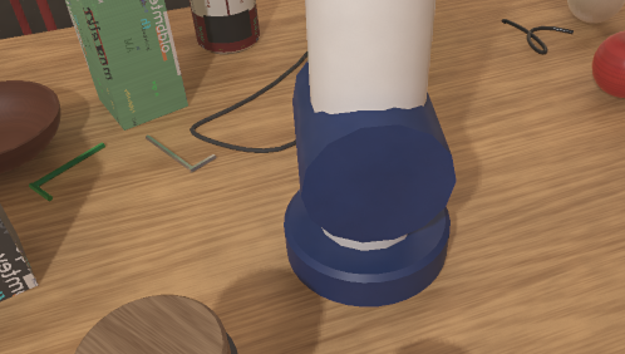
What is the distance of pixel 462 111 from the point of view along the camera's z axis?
2.012 feet

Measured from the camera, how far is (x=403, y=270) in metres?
0.417

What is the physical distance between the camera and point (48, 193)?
54.3cm

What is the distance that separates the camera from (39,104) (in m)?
0.620

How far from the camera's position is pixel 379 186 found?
14.64 inches

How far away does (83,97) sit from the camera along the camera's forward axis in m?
0.666

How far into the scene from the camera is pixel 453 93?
0.638 m

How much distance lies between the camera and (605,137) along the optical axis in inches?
22.43

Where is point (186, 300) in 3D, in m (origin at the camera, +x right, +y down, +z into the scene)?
(-0.060, 0.060, 0.298)

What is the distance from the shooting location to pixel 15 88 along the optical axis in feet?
2.041
